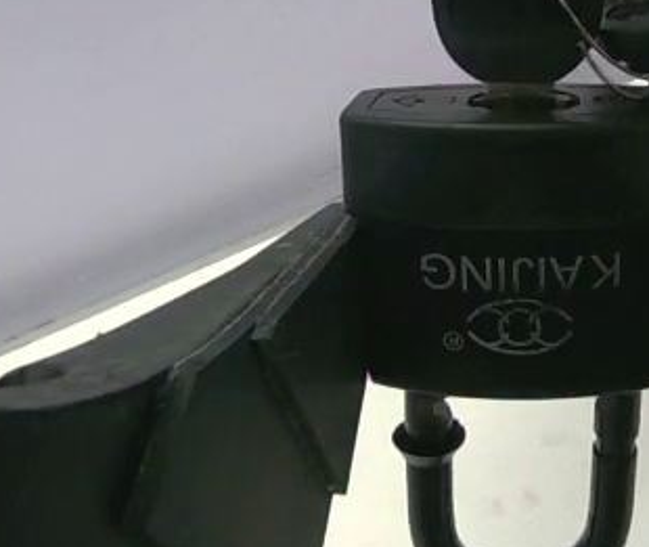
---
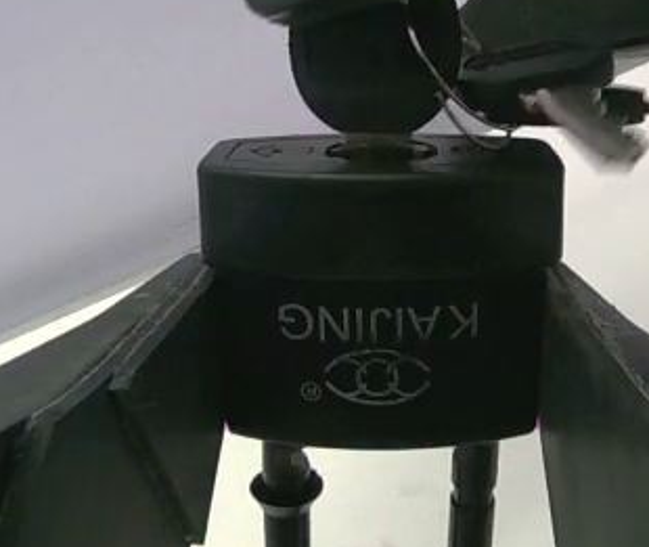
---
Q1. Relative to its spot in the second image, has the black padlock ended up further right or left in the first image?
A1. right

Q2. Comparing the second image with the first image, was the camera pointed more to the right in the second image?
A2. yes

